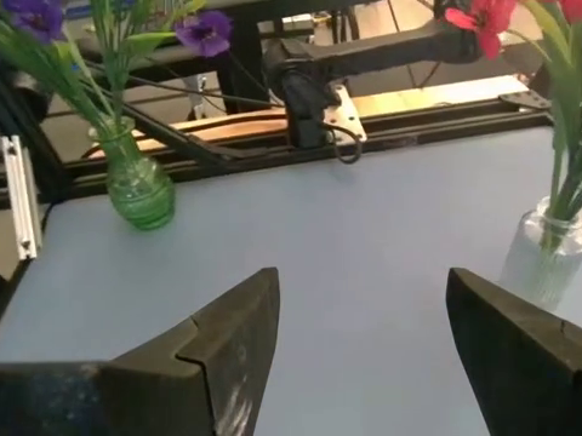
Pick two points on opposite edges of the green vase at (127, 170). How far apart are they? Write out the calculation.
True span: about 13.4 cm
Edge pixels: (100, 128), (163, 225)
Apparent span = sqrt((163 - 100)^2 + (225 - 128)^2) = 116 px
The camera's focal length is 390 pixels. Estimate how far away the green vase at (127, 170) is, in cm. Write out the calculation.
Distance from the camera = focal length * true span / apparent span = 390 * 13.4 / 116 = 45.1 cm
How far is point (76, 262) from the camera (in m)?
0.463
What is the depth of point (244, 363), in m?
0.074
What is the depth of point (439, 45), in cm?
52.9
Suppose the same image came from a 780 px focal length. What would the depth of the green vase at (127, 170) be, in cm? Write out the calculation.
Distance from the camera = focal length * true span / apparent span = 780 * 13.4 / 116 = 90.1 cm
